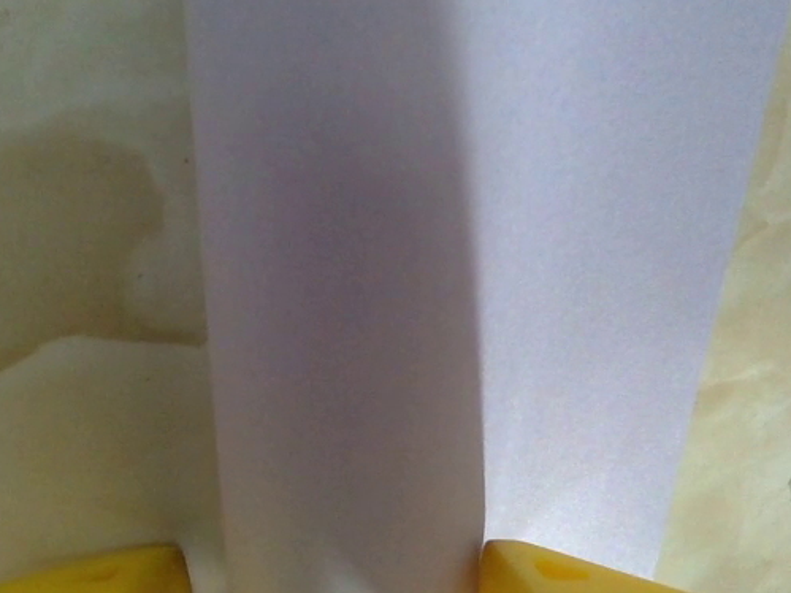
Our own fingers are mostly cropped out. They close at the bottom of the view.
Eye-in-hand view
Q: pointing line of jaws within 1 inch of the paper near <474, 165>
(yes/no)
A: No
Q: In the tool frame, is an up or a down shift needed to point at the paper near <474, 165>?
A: Up
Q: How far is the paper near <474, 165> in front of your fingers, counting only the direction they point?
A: 14 millimeters
